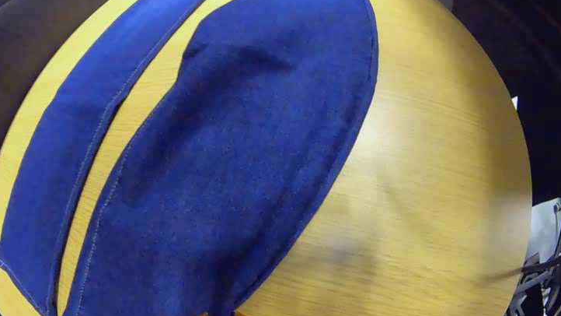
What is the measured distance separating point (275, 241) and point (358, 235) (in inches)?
1.99

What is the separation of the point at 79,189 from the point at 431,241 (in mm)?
295

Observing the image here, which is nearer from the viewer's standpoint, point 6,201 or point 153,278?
point 153,278

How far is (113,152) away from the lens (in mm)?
192

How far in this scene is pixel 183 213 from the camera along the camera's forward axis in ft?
0.494

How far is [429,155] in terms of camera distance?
0.490 feet

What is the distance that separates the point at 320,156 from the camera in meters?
0.157

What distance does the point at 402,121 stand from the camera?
16.1 centimetres

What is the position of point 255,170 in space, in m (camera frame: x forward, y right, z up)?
(0.157, -0.016, -0.009)

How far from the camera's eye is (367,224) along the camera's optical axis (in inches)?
5.46

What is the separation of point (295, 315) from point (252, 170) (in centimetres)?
10.7

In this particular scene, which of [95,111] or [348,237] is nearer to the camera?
[348,237]

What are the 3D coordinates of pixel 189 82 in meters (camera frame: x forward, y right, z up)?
(0.178, -0.066, 0.069)

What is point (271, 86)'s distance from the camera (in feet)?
0.592

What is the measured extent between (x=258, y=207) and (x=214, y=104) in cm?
9.2

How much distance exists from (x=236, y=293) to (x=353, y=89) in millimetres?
173

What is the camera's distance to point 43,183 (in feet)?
0.609

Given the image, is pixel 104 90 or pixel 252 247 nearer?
pixel 252 247

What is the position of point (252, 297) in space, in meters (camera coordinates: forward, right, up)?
(0.128, -0.013, -0.095)

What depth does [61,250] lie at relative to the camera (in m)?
0.156

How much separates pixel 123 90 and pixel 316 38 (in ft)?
0.652
